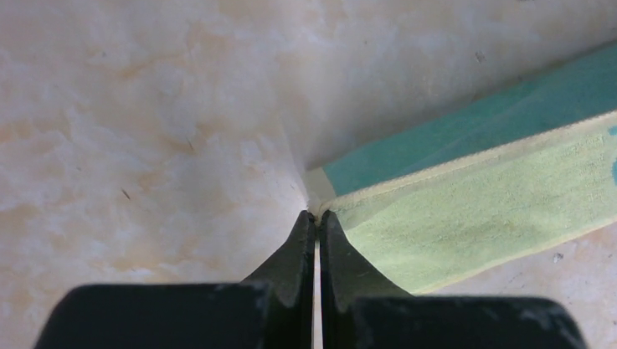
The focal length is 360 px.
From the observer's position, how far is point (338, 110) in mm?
249

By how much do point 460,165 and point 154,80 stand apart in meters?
0.21

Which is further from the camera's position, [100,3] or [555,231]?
[555,231]

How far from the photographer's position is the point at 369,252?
0.847ft

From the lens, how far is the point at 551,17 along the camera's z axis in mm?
246

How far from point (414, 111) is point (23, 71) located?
25.6 cm

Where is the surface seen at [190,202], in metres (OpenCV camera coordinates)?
(-0.082, 0.019, 0.254)

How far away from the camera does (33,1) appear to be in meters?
0.22

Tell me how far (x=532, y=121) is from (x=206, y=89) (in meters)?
0.22

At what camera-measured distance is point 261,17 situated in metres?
0.23

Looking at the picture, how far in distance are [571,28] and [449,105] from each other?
0.10m

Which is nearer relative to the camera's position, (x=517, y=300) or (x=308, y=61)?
(x=517, y=300)

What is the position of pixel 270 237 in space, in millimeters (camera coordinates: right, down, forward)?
(-27, 45, 263)

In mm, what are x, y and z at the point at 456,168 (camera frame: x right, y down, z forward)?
(103, -4, 249)

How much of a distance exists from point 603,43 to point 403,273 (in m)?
0.22

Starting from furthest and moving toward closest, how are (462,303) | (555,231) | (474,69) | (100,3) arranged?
(555,231) → (474,69) → (100,3) → (462,303)

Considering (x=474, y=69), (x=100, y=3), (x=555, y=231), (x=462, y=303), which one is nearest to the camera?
(x=462, y=303)

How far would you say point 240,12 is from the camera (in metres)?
0.23

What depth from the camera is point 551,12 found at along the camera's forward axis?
0.25 m

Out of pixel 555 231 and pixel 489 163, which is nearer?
pixel 489 163

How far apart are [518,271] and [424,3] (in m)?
0.22

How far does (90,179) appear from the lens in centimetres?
24.6

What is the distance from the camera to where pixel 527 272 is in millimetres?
286
